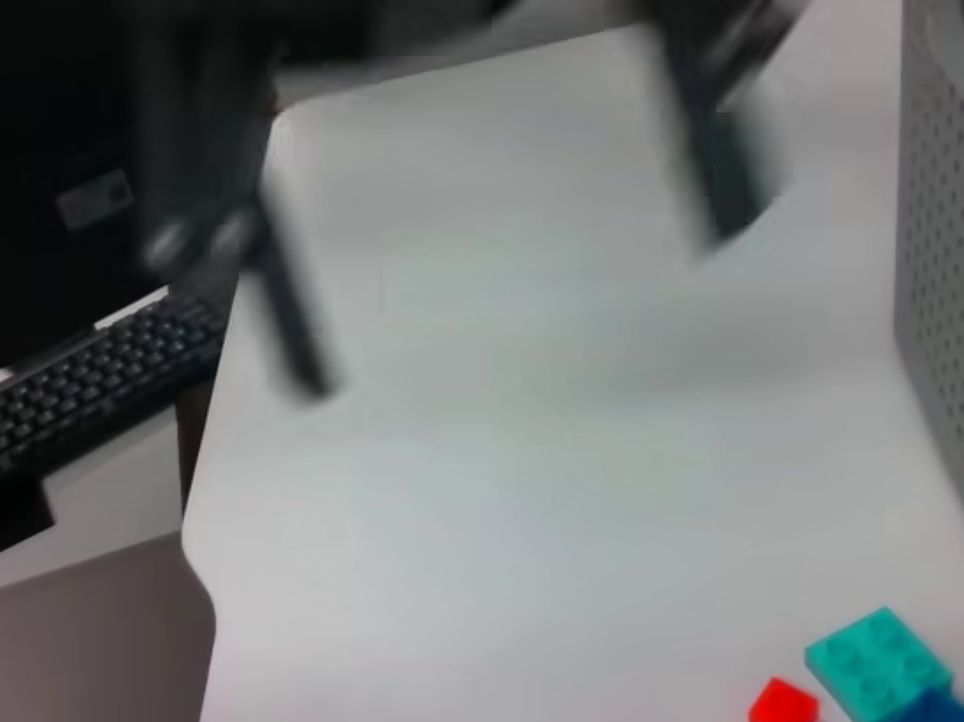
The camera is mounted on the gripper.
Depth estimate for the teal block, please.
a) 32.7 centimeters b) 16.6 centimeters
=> a
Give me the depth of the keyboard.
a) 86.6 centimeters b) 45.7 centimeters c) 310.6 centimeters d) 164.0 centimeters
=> a
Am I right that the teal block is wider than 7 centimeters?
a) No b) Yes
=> a
